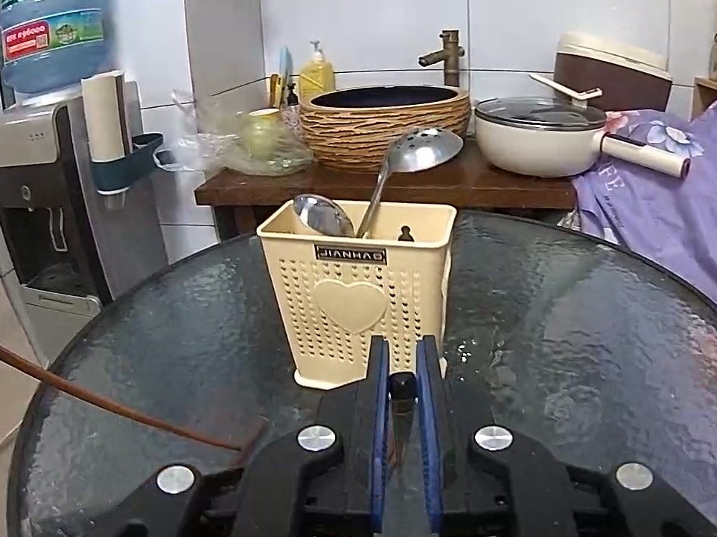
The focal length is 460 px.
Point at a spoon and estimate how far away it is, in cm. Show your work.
Location: (324, 216)
Edge pixels: (292, 201), (354, 232)
Apparent size = sqrt((354 - 292)^2 + (232 - 201)^2) = 69 px
True size: about 5.5 cm
Distance from the camera = focal length * true size / apparent size = 460 * 5.5 / 69 = 36.7 cm
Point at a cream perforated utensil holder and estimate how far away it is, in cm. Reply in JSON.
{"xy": [359, 297], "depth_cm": 34.0}
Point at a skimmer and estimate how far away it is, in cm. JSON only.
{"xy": [426, 145], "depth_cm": 36.5}
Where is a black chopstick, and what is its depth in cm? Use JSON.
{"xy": [402, 384], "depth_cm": 12.3}
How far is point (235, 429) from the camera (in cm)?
35.1
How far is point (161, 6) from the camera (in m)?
0.83
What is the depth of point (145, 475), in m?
0.29
